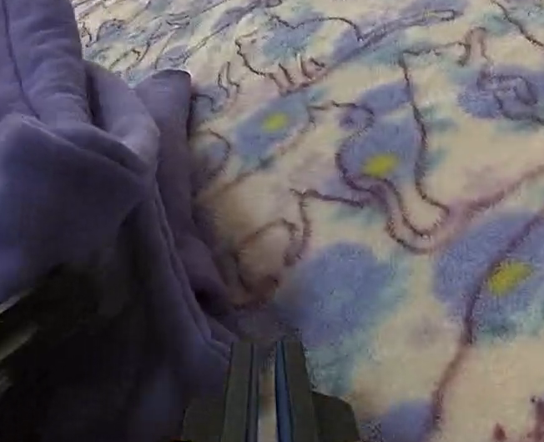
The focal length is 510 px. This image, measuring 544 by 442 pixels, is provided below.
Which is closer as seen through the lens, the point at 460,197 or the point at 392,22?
the point at 460,197

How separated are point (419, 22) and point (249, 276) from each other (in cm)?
17.4

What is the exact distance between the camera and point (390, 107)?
23.2 centimetres

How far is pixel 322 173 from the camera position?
22.5 centimetres

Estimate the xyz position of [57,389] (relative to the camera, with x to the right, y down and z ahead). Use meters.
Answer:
(-0.062, 0.049, 0.134)

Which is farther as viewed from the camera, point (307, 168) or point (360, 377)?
point (307, 168)

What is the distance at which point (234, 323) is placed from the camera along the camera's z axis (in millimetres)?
205

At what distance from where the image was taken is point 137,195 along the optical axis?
0.13m

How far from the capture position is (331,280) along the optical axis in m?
0.19

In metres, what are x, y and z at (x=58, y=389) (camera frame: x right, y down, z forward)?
(-0.062, 0.049, 0.134)

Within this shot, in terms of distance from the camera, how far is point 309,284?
194 mm

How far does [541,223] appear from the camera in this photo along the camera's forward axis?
0.15m

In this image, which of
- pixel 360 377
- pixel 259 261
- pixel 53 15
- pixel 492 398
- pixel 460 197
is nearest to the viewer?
pixel 492 398

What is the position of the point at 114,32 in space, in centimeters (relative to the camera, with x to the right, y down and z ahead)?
(-15.8, -19.1, 47.3)

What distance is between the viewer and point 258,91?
0.29m

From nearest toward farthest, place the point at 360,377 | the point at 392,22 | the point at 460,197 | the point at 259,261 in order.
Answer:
the point at 360,377
the point at 460,197
the point at 259,261
the point at 392,22

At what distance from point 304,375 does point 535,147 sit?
0.13 m

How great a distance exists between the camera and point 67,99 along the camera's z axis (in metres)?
0.20

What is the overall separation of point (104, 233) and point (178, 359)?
0.04 meters

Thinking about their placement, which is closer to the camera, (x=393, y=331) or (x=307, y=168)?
(x=393, y=331)

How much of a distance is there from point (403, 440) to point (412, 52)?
19.6cm

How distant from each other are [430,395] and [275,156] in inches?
5.81
